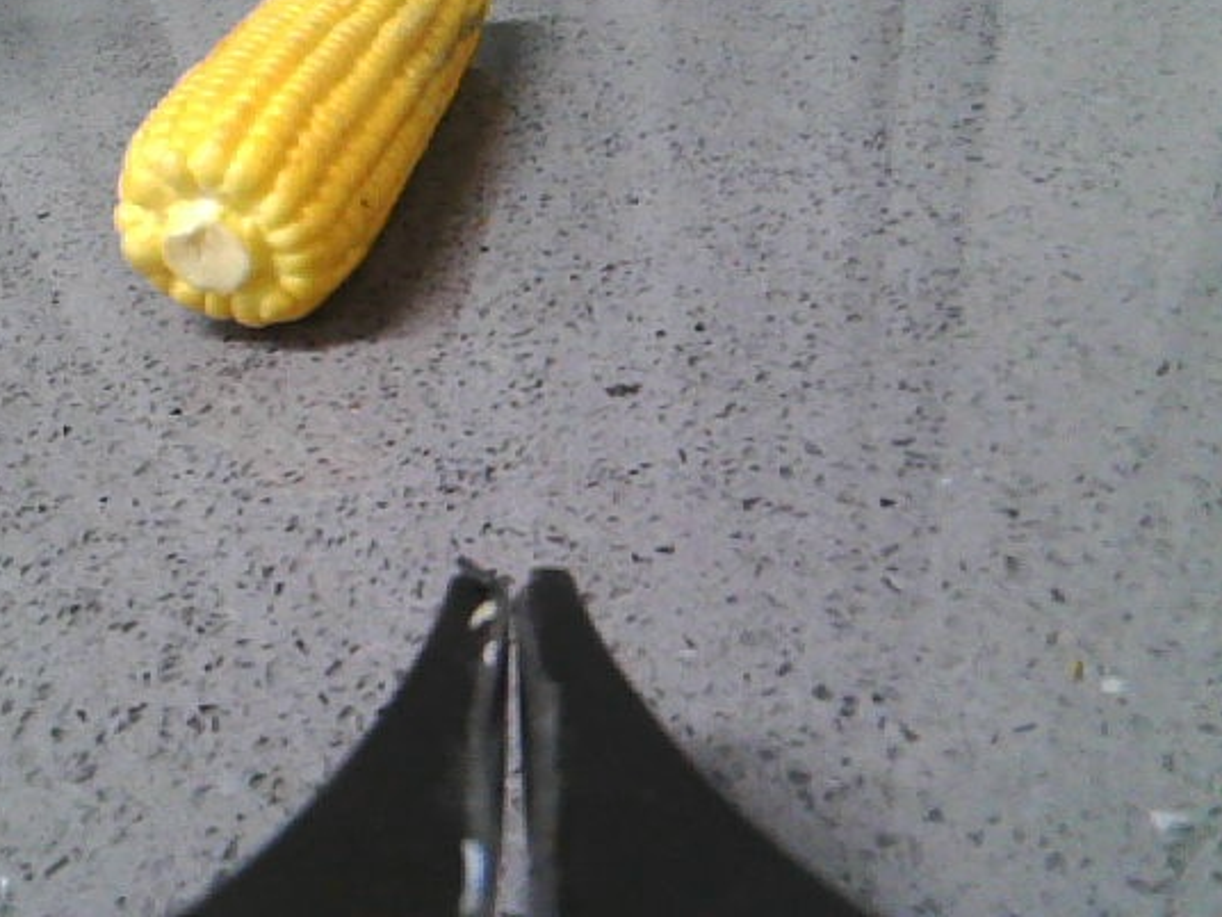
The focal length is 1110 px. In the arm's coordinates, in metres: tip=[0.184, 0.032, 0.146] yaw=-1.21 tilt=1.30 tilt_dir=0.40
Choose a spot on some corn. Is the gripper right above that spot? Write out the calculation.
Corn: pixel (265, 174)
Where the gripper would land: (558, 844)
Error right in the image: about -0.042 m
Error up in the image: about 0.108 m
Image right, in the arm's axes = (cos(yaw), sin(yaw)) = (cos(-1.21), sin(-1.21)) = (0.353, -0.936)
Image up, in the arm's axes = (-sin(yaw), cos(yaw)) = (0.936, 0.353)
Move = error right * image right + error up * image up = -0.042 * (0.353, -0.936) + 0.108 * (0.936, 0.353) = (0.086, 0.077) m
Target = tip + move = (0.184, 0.032) + (0.086, 0.077) = (0.270, 0.109) m
Distance to move = sqrt(0.086^2 + 0.077^2) = 0.115 m
Lined up (within 0.02 m)? 0.115 >= 0.02, so no
